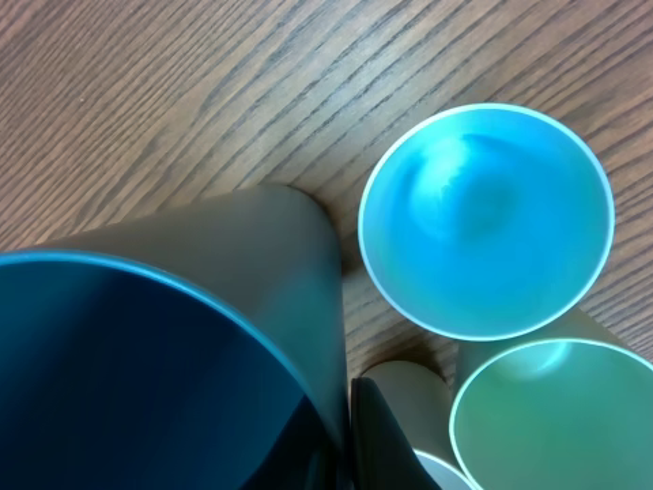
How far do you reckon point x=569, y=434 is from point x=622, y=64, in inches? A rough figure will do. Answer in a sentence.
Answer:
From point x=569, y=434 to point x=622, y=64 it is 6 in.
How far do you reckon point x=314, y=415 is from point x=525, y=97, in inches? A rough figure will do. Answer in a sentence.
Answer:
From point x=314, y=415 to point x=525, y=97 it is 7 in.
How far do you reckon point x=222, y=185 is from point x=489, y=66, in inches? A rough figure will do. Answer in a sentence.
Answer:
From point x=222, y=185 to point x=489, y=66 it is 6 in.
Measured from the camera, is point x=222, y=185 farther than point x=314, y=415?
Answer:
yes
